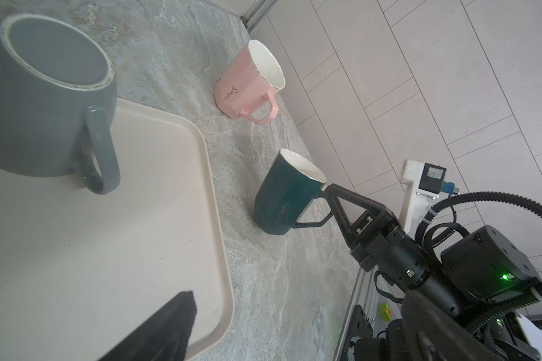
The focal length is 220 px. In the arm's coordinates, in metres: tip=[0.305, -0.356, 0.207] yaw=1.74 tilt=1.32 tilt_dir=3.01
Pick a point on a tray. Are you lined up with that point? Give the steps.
Tray: at (94, 258)
Going straight down, the gripper lands at: (125, 345)
Error right in the image ≈ -0.050 m
Error up in the image ≈ 0.056 m
Image right, in the arm's axes = (cos(yaw), sin(yaw)) = (cos(1.74), sin(1.74)) = (-0.168, 0.986)
Image up, in the arm's axes = (-sin(yaw), cos(yaw)) = (-0.986, -0.168)
Move = error right × image right + error up × image up = -0.050 × (-0.168, 0.986) + 0.056 × (-0.986, -0.168) = (-0.047, -0.059) m
New position = tip + move = (0.305, -0.356) + (-0.047, -0.059) = (0.258, -0.415) m
Distance to move = √((-0.047)² + (-0.059)²) = 0.075 m
Lined up (within 0.02 m)? 0.075 ≥ 0.02, so no
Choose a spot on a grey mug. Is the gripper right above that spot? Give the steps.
Grey mug: at (55, 96)
Going straight down, the gripper lands at: (125, 345)
Error right in the image ≈ -0.123 m
Error up in the image ≈ 0.108 m
Image right, in the arm's axes = (cos(yaw), sin(yaw)) = (cos(1.74), sin(1.74)) = (-0.168, 0.986)
Image up, in the arm's axes = (-sin(yaw), cos(yaw)) = (-0.986, -0.168)
Move = error right × image right + error up × image up = -0.123 × (-0.168, 0.986) + 0.108 × (-0.986, -0.168) = (-0.086, -0.139) m
New position = tip + move = (0.305, -0.356) + (-0.086, -0.139) = (0.219, -0.495) m
Distance to move = √((-0.086)² + (-0.139)²) = 0.163 m
Lined up (within 0.02 m)? 0.163 ≥ 0.02, so no
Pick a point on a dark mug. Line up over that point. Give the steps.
Dark mug: at (292, 184)
Going straight down, the gripper lands at: (125, 345)
Error right in the image ≈ 0.098 m
Error up in the image ≈ 0.169 m
Image right, in the arm's axes = (cos(yaw), sin(yaw)) = (cos(1.74), sin(1.74)) = (-0.168, 0.986)
Image up, in the arm's axes = (-sin(yaw), cos(yaw)) = (-0.986, -0.168)
Move = error right × image right + error up × image up = 0.098 × (-0.168, 0.986) + 0.169 × (-0.986, -0.168) = (-0.183, 0.068) m
New position = tip + move = (0.305, -0.356) + (-0.183, 0.068) = (0.122, -0.288) m
Distance to move = √((-0.183)² + 0.068²) = 0.195 m
Lined up to begin with (within 0.02 m)? 0.195 ≥ 0.02, so no
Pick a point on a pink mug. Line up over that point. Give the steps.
Pink mug: at (253, 79)
Going straight down, the gripper lands at: (125, 345)
Error right in the image ≈ 0.003 m
Error up in the image ≈ 0.303 m
Image right, in the arm's axes = (cos(yaw), sin(yaw)) = (cos(1.74), sin(1.74)) = (-0.168, 0.986)
Image up, in the arm's axes = (-sin(yaw), cos(yaw)) = (-0.986, -0.168)
Move = error right × image right + error up × image up = 0.003 × (-0.168, 0.986) + 0.303 × (-0.986, -0.168) = (-0.299, -0.048) m
New position = tip + move = (0.305, -0.356) + (-0.299, -0.048) = (0.006, -0.404) m
Distance to move = √((-0.299)² + (-0.048)²) = 0.303 m
Lined up to begin with (within 0.02 m)? 0.303 ≥ 0.02, so no
